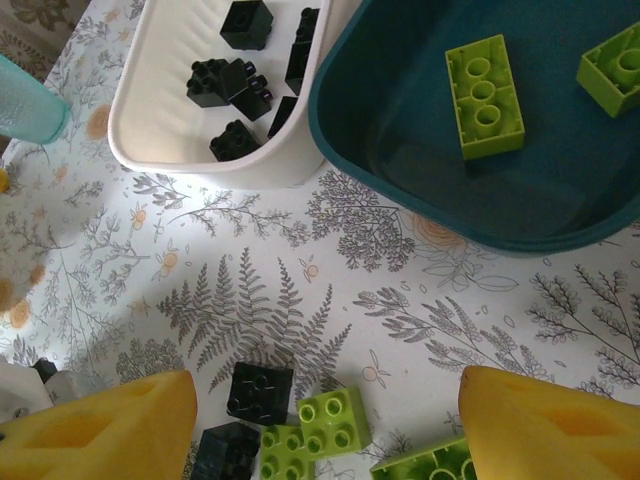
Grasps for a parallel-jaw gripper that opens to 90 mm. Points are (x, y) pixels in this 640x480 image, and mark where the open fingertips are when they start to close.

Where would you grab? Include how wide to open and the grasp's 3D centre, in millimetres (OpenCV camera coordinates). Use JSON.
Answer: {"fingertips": [[231, 112], [283, 79]], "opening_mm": 49, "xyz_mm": [-52, -112, 305]}

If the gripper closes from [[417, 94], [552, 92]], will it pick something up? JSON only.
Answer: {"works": true}

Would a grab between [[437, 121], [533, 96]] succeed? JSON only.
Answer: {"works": true}

